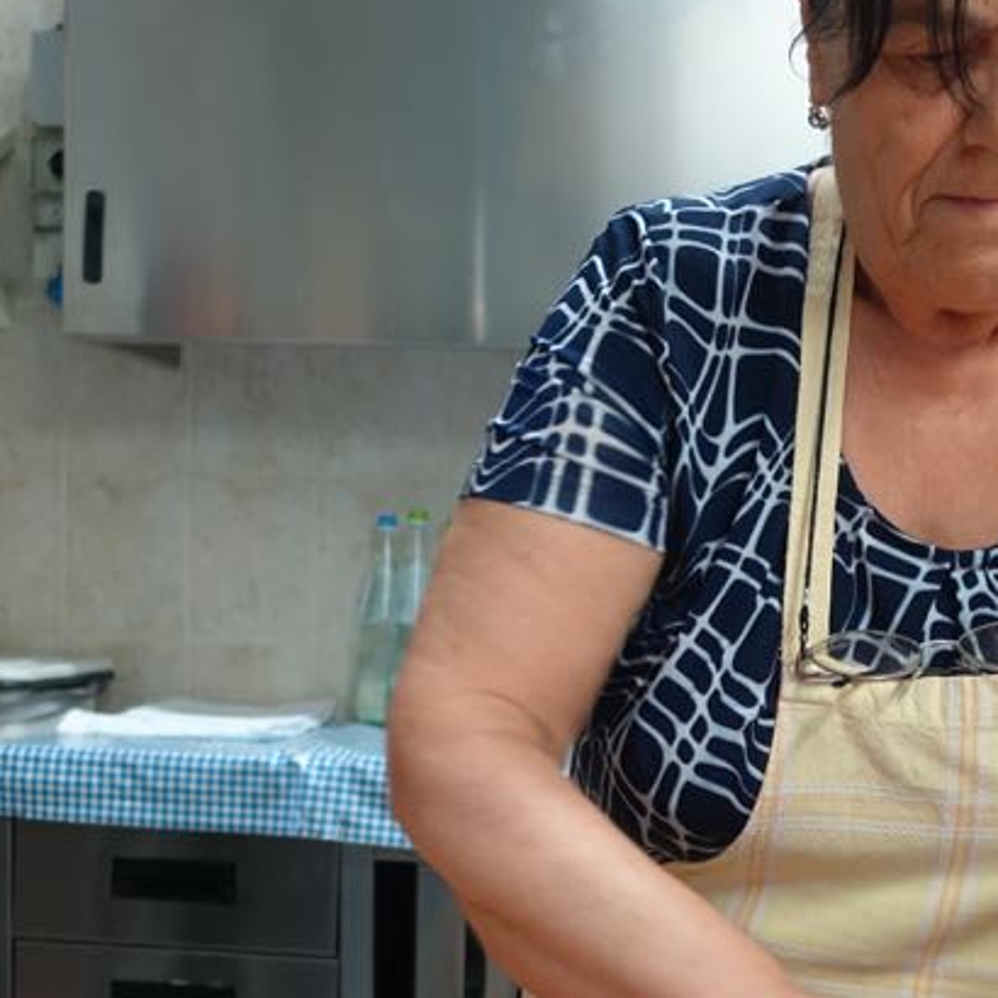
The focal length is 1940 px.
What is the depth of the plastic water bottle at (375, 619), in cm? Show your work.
Edge pixels: (391, 513), (366, 726)
Actual size ≈ 32.0 cm
Size in the image = √((391 − 366)² + (726 − 513)²) = 214 px
Distance from the camera = focal length × actual size ÷ size in the image = 1940 × 32.0 ÷ 214 = 290.1 cm
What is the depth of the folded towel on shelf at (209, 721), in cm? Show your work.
Edge pixels: (57, 723), (323, 723)
Actual size ≈ 37.3 cm
Size in the image = 323 − 57 = 266 px
Distance from the camera = focal length × actual size ÷ size in the image = 1940 × 37.3 ÷ 266 = 272.0 cm
